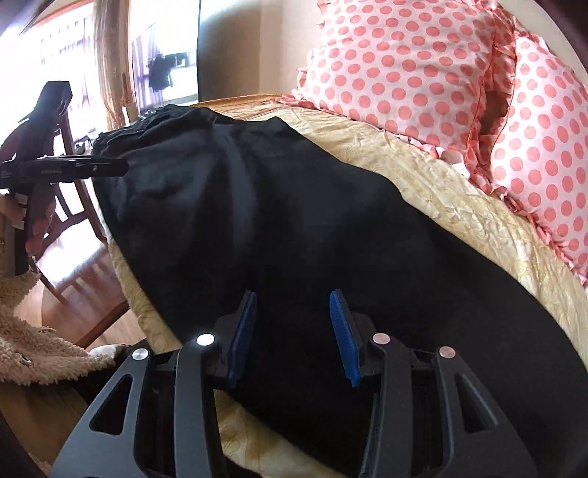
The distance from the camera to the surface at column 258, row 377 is 9.5cm.
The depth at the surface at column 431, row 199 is 23.4cm.
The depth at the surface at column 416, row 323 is 11.8cm.
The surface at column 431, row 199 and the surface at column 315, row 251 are 17.9cm apart.
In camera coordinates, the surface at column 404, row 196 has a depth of 23.1cm.
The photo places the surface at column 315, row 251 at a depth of 15.5cm.
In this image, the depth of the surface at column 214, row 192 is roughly 20.2cm.
